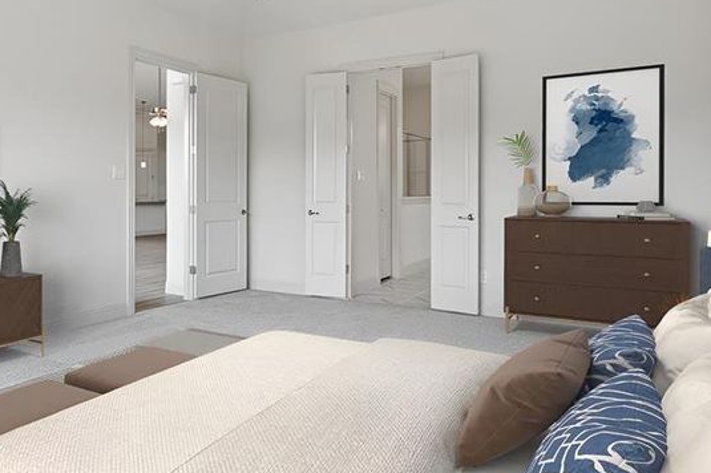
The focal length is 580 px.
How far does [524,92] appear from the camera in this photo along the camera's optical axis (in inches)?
218

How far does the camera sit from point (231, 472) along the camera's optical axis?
1192 millimetres

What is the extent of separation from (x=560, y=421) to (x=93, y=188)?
4514 millimetres

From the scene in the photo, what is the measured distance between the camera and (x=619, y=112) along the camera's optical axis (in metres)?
5.22

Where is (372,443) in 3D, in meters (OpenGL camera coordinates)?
(0.03, -0.47, -1.38)

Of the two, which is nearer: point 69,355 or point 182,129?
point 69,355

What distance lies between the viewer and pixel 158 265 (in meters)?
8.52

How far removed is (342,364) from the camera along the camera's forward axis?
6.35 feet

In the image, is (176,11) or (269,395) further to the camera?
(176,11)

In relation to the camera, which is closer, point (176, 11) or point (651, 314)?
point (651, 314)

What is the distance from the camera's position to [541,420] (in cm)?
149

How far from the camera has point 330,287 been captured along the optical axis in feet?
21.4

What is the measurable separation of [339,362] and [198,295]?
14.6 ft

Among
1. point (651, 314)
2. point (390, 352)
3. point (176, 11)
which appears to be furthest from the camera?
point (176, 11)

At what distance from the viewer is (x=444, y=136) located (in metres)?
5.83

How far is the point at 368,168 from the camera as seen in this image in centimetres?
729

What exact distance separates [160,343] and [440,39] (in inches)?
154

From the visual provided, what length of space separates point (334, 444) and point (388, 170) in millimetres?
6753

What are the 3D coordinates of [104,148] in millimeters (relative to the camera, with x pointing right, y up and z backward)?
(-2263, 795, -4945)

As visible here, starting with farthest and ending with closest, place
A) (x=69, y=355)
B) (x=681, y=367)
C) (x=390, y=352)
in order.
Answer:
(x=69, y=355), (x=390, y=352), (x=681, y=367)

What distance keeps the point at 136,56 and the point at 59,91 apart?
1.01m

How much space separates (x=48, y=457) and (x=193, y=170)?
5.07m

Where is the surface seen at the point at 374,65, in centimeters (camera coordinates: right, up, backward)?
(17, 181, -620)
